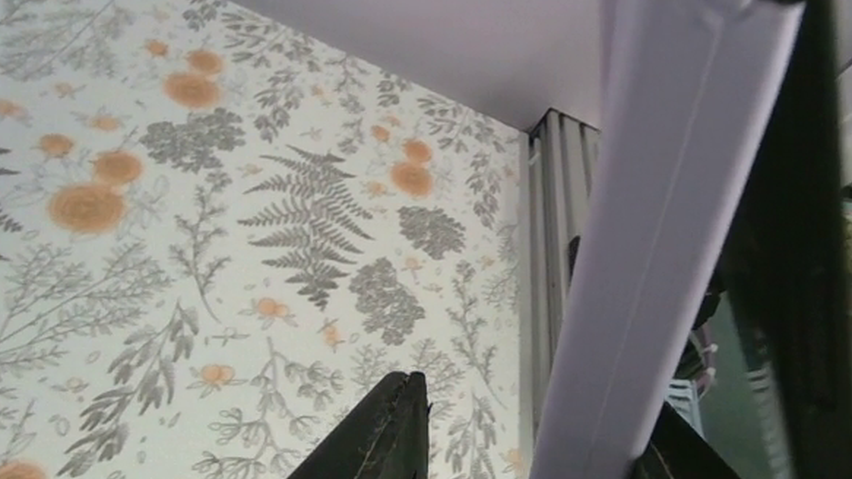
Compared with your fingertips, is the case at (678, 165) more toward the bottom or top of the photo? Top
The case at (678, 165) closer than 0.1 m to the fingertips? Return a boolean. True
